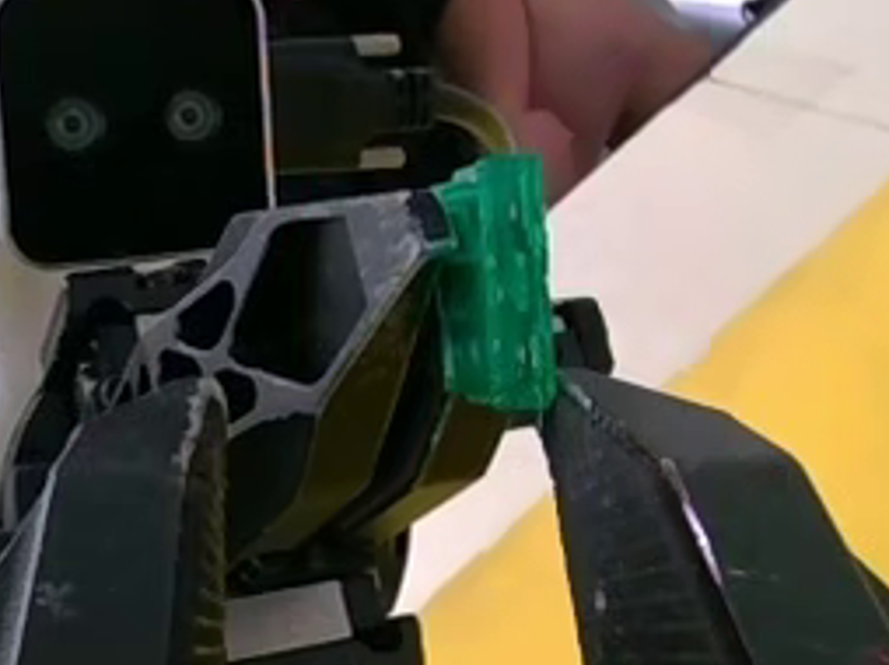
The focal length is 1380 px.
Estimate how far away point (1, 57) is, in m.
0.198
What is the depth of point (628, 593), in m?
0.081
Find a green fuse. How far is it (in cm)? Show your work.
Location: (498, 334)
Edge pixels: (494, 155), (501, 411)
Size in the image = √((501 - 494)² + (411 - 155)²) = 256 px
Real size ≈ 1.9 cm
Distance = focal length · real size / size in the image = 1380 · 1.9 / 256 = 10.2 cm
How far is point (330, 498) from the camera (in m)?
0.123
